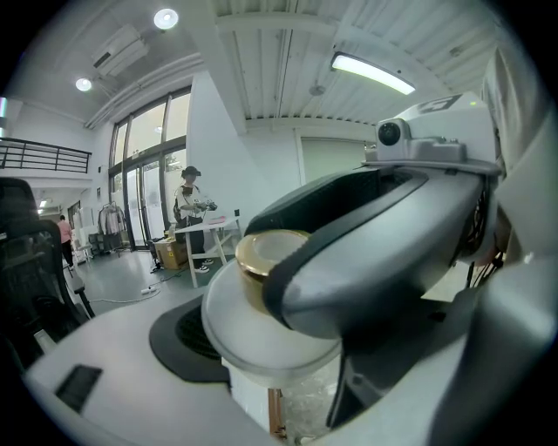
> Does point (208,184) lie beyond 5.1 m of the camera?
no
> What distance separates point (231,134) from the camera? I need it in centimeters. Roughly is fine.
233 cm
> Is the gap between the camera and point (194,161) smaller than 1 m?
no
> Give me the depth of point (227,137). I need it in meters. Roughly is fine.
2.33 m
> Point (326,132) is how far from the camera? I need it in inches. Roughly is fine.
98 in
